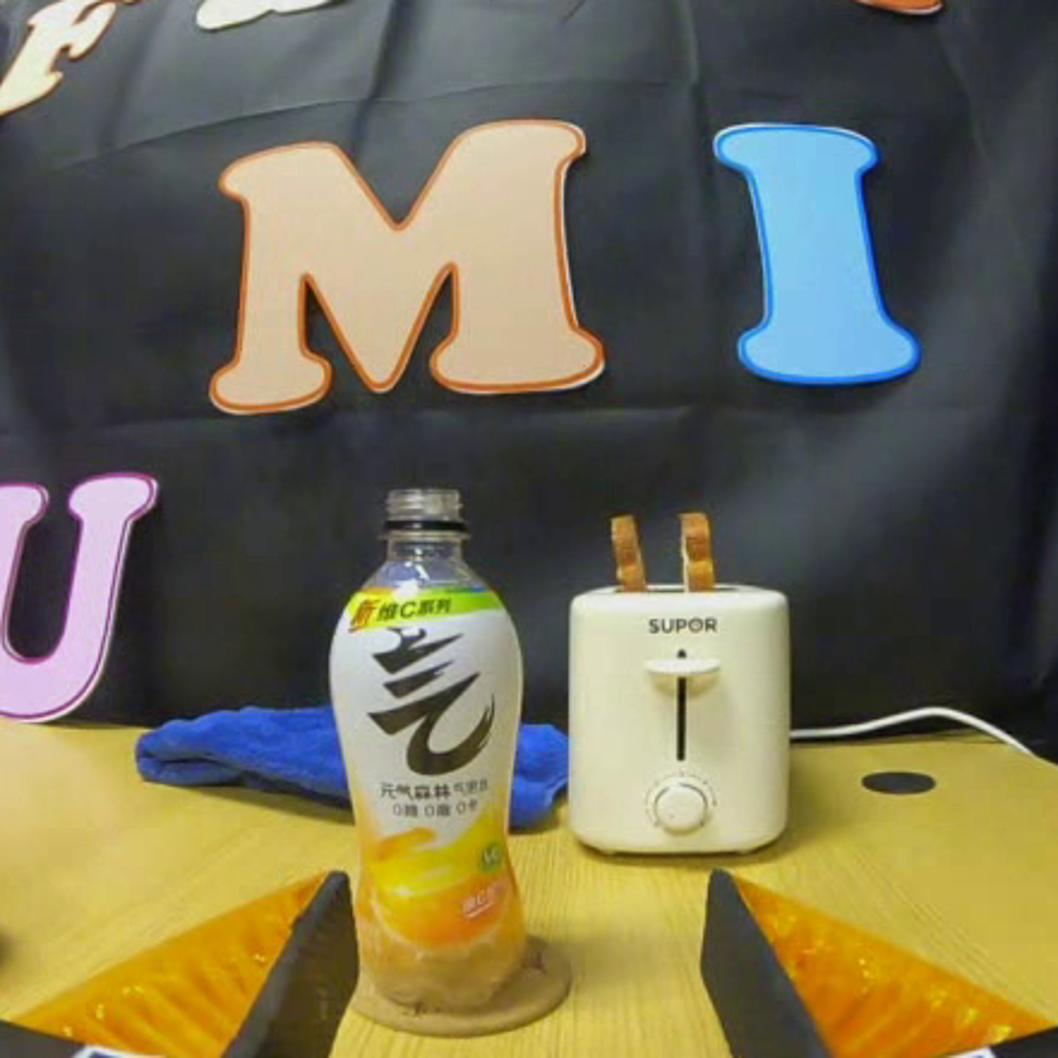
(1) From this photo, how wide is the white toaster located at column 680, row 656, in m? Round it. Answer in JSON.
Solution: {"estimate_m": 0.12}
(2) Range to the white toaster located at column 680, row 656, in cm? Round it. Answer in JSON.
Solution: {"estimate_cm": 41}
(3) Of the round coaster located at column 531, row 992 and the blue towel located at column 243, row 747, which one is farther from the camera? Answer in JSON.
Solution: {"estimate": "blue towel"}
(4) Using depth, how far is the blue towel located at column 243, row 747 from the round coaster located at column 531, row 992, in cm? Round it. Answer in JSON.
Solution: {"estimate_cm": 35}
